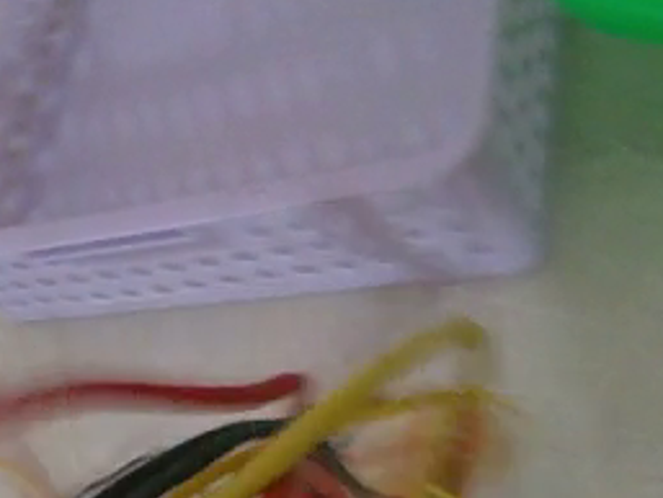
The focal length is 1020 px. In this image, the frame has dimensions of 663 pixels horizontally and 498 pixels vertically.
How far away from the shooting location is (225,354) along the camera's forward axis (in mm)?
372

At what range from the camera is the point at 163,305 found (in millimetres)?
388

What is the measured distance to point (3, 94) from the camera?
0.45 metres

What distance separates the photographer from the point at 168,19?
0.48 meters

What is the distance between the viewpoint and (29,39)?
47.1cm

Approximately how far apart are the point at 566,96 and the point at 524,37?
2.07 inches

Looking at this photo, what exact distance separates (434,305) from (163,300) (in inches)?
4.20

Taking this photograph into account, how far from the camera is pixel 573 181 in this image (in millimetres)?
339

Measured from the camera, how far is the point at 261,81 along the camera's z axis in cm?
42.7

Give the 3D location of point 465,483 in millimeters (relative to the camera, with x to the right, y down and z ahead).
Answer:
(40, 71, 306)

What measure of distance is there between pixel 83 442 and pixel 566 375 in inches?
7.32

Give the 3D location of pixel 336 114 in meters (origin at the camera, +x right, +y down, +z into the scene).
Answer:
(0.001, -0.050, 0.398)

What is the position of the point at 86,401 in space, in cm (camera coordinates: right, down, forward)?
(-9.8, 6.1, 39.4)

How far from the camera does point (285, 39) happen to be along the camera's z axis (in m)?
0.43

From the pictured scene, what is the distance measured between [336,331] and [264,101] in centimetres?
11.4

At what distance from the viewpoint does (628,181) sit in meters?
0.33
